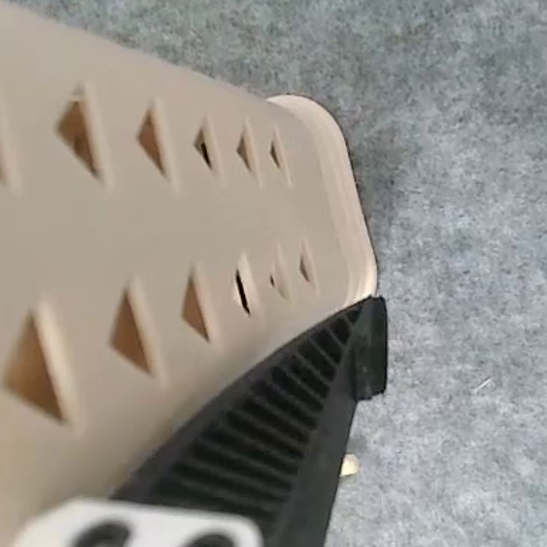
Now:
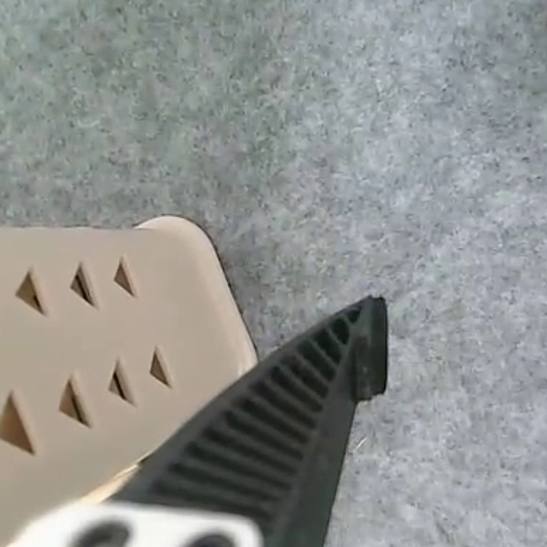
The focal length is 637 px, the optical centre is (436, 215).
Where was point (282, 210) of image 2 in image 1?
[433, 109]
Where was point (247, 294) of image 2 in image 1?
[375, 199]
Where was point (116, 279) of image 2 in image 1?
[271, 153]
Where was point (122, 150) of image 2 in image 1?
[248, 11]
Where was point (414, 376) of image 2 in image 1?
out of view
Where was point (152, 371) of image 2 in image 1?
[301, 268]
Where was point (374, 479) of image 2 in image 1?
[493, 426]
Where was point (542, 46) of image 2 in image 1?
out of view
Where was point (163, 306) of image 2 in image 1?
[306, 196]
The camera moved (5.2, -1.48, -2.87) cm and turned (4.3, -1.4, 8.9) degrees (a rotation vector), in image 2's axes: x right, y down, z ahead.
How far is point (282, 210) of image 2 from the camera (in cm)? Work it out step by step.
Same point in image 1: (433, 109)
Lens distortion: small
Corrected for the turn = (433, 109) rotated by (-4.3, 1.4, -8.9) degrees = (436, 158)
Shift in x = 436 - 282 = 154 px
Pixels from centre = 436 - 436 = 0 px
Depth = (focal length · move right - pixels from centre · move ahead) / shift = (637 · 5.2 - 0 · (-2.87)) / 154 = (3312.4 - 0) / 154 = 3312.4 / 154 = 21.5 cm
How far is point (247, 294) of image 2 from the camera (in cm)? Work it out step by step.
Same point in image 1: (375, 199)
Lens distortion: small
Corrected for the turn = (375, 199) rotated by (-4.3, 1.4, -8.9) degrees = (393, 255)
Shift in x = 393 - 247 = 146 px
Pixels from centre = 393 - 436 = -43 px
Depth = (focal length · move right - pixels from centre · move ahead) / shift = (637 · 5.2 - (-43) · (-2.87)) / 146 = (3312.4 - 123.41) / 146 = 3188.99 / 146 = 21.8 cm
